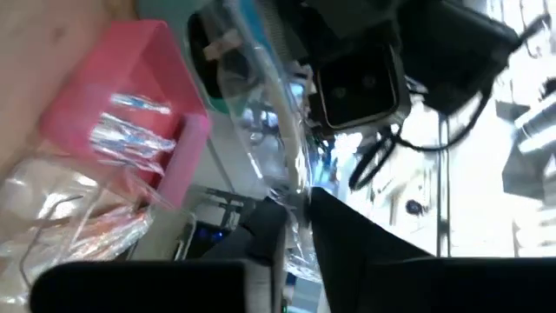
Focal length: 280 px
I'd like to know the distance between the point at (35, 250) and the point at (70, 236). (Unit: cm) Return JSON.
Answer:
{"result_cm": 3.3}
How far back from the lens is the point at (35, 250)? (Unit: cm) Return JSON.
Answer:
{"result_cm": 28.1}
Find the distance between the point at (526, 65) and the camera. (Unit: cm) Return JSON.
Answer:
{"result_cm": 244.3}
Compare the depth of the point at (317, 216) and the point at (70, 236). Which is farther? Return JSON.
Answer:
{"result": "point at (70, 236)"}
Which is the more faraway one, the point at (464, 220) or the point at (103, 179)? Return JSON.
Answer:
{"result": "point at (464, 220)"}
Camera-to-point at (466, 164) range? (Unit: cm) Return JSON.
Answer:
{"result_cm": 256.6}
How far are the point at (526, 65) and the point at (464, 220) from each other? (Unit: cm) Return JSON.
Answer:
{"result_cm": 144.9}
Estimate the real-world distance between the point at (103, 179) and the point at (466, 164). (Unit: cm) Return JSON.
Answer:
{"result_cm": 293.3}
